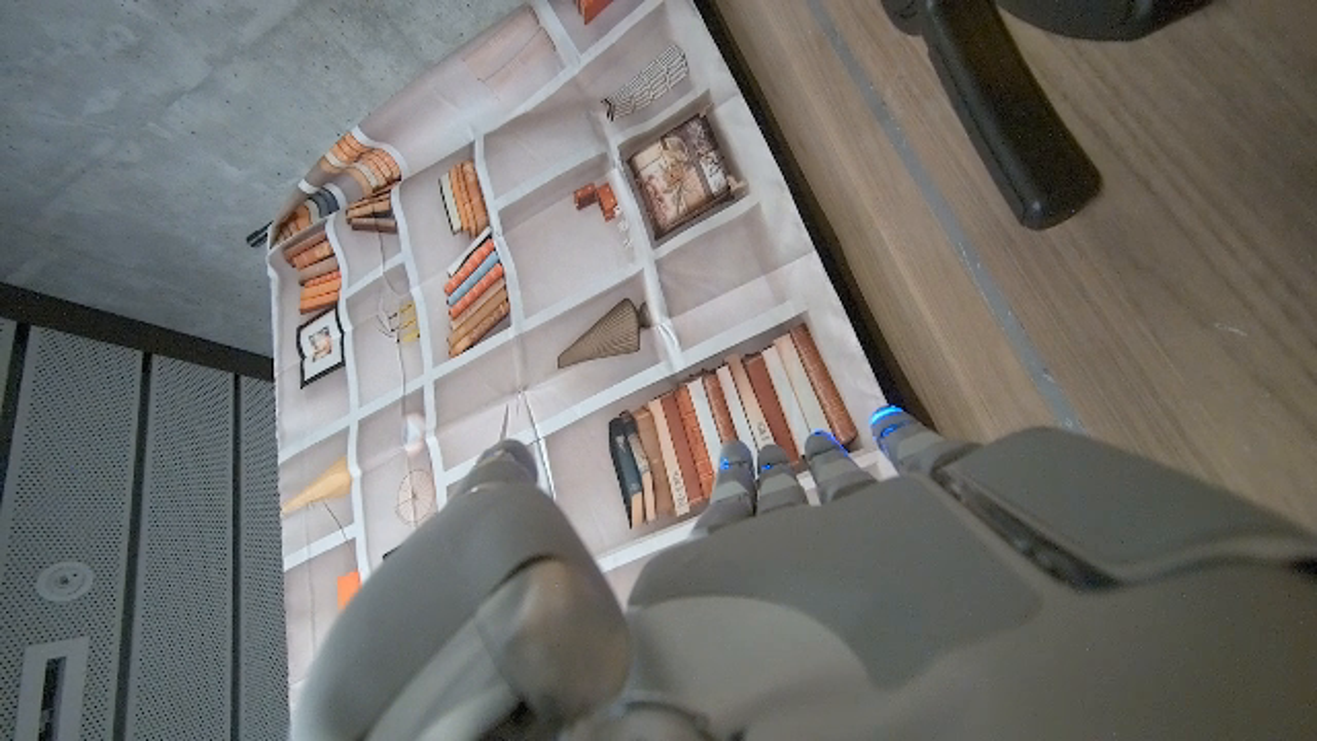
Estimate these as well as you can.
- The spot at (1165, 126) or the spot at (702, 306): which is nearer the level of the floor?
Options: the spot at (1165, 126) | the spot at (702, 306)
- the spot at (1165, 126)
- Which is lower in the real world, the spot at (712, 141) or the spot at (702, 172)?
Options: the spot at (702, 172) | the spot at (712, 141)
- the spot at (712, 141)
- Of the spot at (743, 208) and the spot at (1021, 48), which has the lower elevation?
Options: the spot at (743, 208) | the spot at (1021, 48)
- the spot at (1021, 48)
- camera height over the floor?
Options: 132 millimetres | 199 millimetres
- 132 millimetres
